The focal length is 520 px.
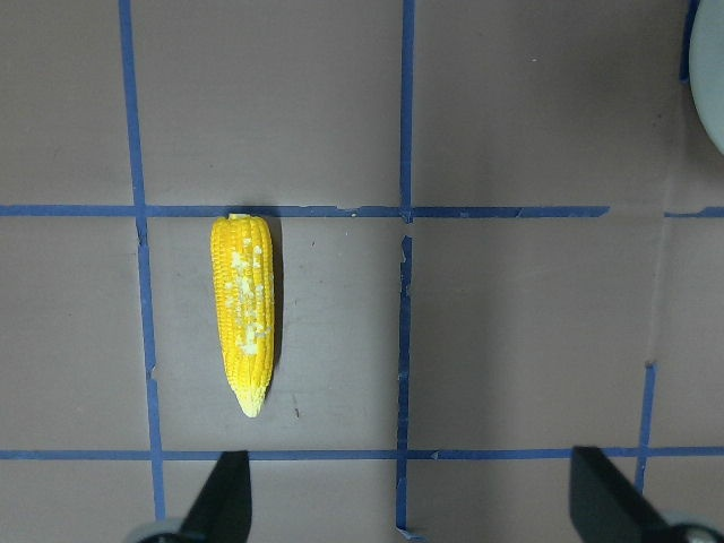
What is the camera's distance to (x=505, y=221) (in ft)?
1.565

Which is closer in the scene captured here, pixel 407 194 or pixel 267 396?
pixel 407 194

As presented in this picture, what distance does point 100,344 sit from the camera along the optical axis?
1.613 ft

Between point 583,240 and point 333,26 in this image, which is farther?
point 583,240

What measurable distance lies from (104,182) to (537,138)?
38.5cm

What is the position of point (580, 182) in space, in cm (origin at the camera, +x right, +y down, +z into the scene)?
(19.4, -8.2, 47.2)

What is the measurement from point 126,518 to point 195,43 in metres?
0.459

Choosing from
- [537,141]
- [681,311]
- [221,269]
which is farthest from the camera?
[681,311]

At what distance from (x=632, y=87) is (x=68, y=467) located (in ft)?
2.086

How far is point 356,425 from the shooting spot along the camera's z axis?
0.511 metres

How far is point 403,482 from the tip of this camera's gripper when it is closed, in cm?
39.3

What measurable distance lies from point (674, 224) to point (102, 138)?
0.519 metres

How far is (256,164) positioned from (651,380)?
42.6 centimetres

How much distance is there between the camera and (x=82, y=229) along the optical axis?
0.471 meters

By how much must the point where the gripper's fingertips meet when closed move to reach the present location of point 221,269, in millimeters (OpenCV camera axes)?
(-132, -61, 275)

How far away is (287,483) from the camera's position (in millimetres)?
521

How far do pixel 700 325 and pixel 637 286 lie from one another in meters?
0.075

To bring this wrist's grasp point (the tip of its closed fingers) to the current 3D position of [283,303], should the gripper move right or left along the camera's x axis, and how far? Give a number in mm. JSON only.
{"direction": "left", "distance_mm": 88}

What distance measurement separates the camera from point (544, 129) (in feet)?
1.518

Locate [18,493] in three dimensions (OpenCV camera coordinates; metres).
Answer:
(-0.344, 0.219, 0.518)

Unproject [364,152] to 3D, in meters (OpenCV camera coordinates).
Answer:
(0.000, -0.107, 0.463)

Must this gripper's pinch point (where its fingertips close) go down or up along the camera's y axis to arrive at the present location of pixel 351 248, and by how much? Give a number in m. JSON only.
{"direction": "up", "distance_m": 0.081}

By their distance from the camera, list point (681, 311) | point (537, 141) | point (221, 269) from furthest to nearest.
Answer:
point (681, 311) → point (537, 141) → point (221, 269)

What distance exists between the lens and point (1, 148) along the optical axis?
1.498 ft

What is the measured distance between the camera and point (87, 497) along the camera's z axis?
520 millimetres

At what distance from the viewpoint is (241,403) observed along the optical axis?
473mm
